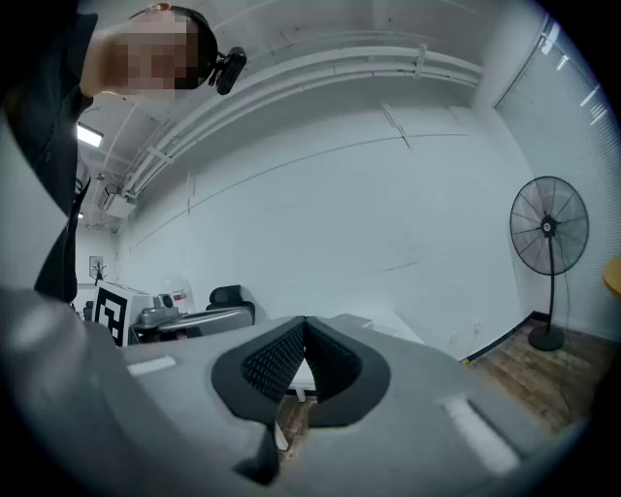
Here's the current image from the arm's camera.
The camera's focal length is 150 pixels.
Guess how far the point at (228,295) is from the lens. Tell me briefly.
Maybe 46.1 in.
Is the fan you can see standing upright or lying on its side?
The fan is standing upright.
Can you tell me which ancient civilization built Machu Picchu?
The Inca built Machu Picchu.
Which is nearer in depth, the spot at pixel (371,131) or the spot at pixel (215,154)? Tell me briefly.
The nearer one is the spot at pixel (371,131).
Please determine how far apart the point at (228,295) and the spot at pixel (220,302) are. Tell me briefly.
Roughly 4.1 in.
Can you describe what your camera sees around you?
I see a room with white walls, exposed white pipes or beams near the ceiling, and a wood-look floor. Two black, textured gripper fingers sit at the bottom of my view, and a person in dark clothing is at the upper left. There is also a black fan to the right and a black-and-white square marker to the left.
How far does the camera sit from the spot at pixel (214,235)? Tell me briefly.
That's 53.6 in.
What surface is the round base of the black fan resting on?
It is resting on the wood-look floor.
